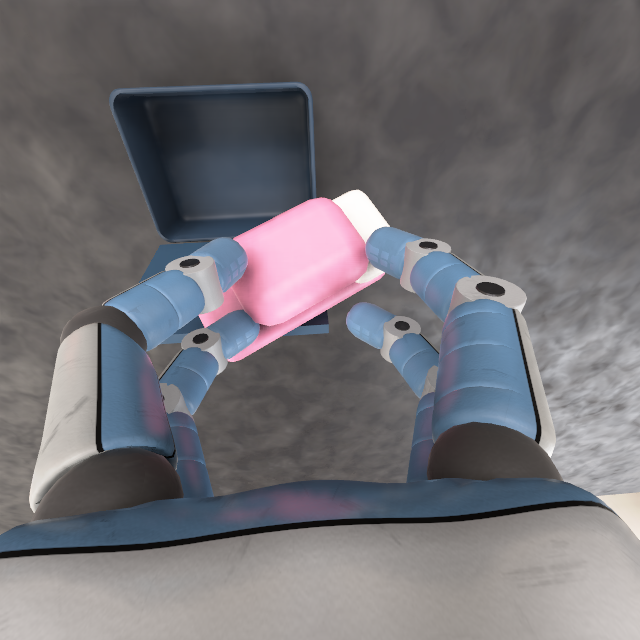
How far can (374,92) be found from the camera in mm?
227

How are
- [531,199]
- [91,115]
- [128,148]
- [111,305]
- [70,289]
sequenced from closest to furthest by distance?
[111,305] → [128,148] → [91,115] → [531,199] → [70,289]

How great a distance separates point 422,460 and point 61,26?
1.096ft

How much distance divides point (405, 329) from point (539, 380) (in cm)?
7.0

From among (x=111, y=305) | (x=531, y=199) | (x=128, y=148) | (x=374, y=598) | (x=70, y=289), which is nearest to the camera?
(x=374, y=598)

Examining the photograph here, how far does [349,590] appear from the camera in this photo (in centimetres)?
2.5

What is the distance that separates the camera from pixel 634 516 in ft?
4.459

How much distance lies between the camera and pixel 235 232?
245 millimetres

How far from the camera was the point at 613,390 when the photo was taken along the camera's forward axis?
0.488m

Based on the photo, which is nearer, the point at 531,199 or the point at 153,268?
the point at 153,268

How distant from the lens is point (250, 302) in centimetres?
13.1

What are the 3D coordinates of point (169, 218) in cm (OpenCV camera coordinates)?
(-13.0, -8.8, 24.8)

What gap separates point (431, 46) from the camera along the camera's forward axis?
0.698 feet

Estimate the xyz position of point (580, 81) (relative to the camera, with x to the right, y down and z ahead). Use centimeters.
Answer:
(21.0, -19.2, 23.1)

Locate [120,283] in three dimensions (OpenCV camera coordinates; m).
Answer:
(-0.216, -0.040, 0.311)

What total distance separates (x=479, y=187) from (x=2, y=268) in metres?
0.483

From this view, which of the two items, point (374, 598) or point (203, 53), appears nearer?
point (374, 598)

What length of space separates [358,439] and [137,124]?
0.525 m

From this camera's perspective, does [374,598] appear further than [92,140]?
No

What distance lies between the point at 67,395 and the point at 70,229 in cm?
31.0

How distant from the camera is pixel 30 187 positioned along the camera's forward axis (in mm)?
251

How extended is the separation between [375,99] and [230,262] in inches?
8.29

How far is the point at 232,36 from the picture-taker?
0.203 metres
